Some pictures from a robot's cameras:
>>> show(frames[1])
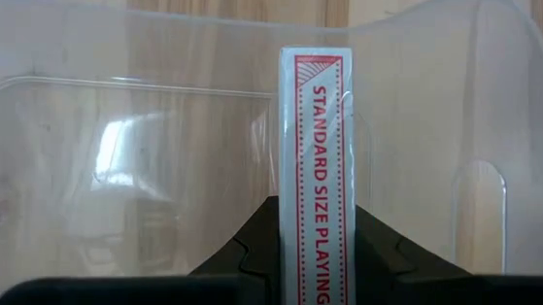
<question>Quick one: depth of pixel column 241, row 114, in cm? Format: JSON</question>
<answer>{"value_cm": 14.5}</answer>
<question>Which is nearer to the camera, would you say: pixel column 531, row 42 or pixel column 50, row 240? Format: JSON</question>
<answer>{"value": "pixel column 50, row 240"}</answer>
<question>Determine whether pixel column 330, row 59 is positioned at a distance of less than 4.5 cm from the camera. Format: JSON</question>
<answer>{"value": false}</answer>
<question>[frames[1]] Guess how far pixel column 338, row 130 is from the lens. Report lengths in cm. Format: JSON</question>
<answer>{"value_cm": 7.6}</answer>
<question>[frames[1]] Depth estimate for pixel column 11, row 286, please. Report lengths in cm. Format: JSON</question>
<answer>{"value_cm": 13.0}</answer>
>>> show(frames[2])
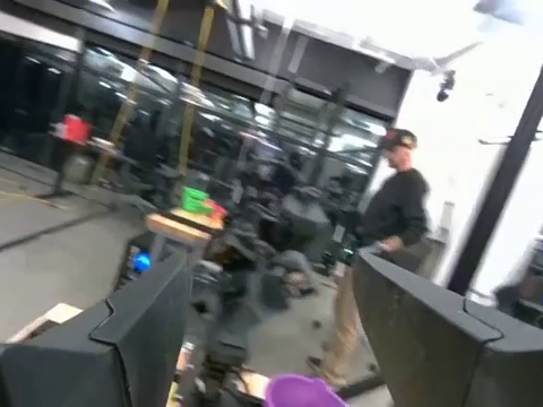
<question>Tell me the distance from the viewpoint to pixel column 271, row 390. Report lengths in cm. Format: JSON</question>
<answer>{"value_cm": 64.1}</answer>
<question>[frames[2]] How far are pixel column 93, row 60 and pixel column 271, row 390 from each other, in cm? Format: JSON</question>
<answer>{"value_cm": 517.5}</answer>
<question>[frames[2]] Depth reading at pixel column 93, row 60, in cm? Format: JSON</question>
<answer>{"value_cm": 467.5}</answer>
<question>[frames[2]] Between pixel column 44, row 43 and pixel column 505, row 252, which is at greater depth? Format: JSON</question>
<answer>{"value": "pixel column 44, row 43"}</answer>
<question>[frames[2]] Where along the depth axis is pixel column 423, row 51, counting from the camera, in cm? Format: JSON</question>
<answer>{"value_cm": 419.2}</answer>
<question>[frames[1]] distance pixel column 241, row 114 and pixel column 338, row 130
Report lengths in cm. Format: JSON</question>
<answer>{"value_cm": 7.6}</answer>
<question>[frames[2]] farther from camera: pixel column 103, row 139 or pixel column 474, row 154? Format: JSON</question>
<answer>{"value": "pixel column 103, row 139"}</answer>
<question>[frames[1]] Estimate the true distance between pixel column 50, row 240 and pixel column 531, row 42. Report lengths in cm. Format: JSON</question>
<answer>{"value_cm": 25.6}</answer>
